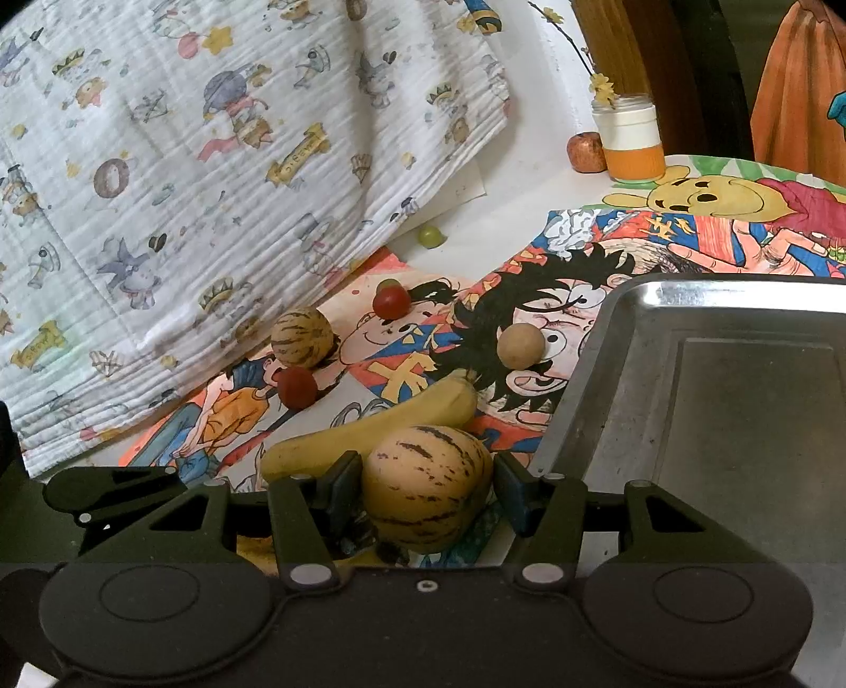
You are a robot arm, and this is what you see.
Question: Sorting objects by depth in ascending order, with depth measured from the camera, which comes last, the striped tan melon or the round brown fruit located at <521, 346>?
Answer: the round brown fruit

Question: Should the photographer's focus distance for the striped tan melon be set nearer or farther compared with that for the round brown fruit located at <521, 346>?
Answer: nearer

